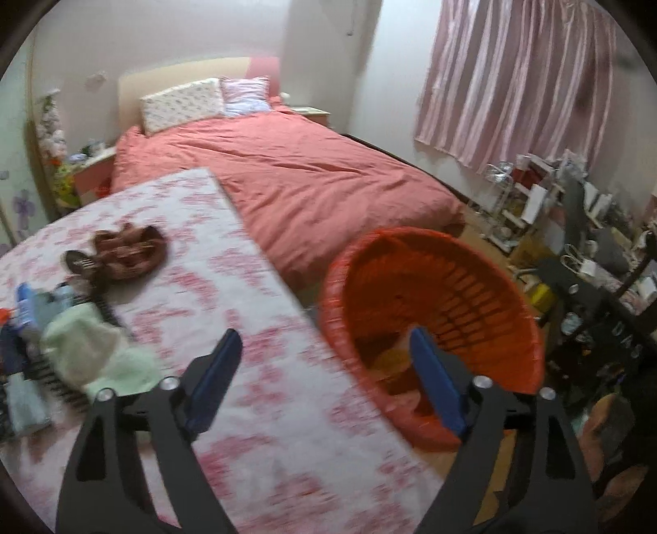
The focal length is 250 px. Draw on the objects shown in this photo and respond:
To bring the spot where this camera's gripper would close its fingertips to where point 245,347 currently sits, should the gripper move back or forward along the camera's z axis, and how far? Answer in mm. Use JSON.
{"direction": "forward", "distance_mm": 42}

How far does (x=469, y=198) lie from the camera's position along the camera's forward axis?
2.083 m

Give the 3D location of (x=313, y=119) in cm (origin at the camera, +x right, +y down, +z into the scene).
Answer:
(-13.9, -142.1, 211.5)

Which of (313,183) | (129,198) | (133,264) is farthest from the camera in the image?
(313,183)

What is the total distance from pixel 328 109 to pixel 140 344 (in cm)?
303.4

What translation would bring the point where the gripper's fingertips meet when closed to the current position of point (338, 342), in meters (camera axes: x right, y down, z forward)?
(0.009, 0.024, 0.064)

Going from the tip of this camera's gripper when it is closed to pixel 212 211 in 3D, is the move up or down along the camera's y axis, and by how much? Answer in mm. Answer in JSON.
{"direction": "up", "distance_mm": 106}

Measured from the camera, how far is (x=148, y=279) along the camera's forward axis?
0.654 ft

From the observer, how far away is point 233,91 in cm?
161.4

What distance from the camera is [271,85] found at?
1.843 m

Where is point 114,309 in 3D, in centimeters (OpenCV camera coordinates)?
(-19.5, 3.8, 16.7)

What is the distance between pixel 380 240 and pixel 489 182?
214.9 cm

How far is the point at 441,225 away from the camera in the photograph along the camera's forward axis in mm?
1035

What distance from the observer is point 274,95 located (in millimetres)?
1915

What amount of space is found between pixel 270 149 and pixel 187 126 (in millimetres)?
887

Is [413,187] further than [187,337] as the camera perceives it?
Yes

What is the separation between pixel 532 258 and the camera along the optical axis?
4.373ft

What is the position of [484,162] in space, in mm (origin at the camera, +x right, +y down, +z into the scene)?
(1368, -921, 1751)

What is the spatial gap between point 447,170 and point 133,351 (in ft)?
8.615

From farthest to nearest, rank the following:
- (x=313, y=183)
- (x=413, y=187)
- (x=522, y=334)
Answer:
1. (x=413, y=187)
2. (x=313, y=183)
3. (x=522, y=334)

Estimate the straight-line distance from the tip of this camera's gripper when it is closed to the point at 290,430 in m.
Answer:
0.072

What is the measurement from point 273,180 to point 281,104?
154.6cm

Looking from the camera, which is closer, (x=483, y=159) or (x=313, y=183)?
(x=313, y=183)

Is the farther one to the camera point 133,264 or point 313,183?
point 313,183

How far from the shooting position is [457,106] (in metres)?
1.724

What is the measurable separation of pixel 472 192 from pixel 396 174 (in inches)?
57.90

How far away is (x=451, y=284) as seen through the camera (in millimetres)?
351
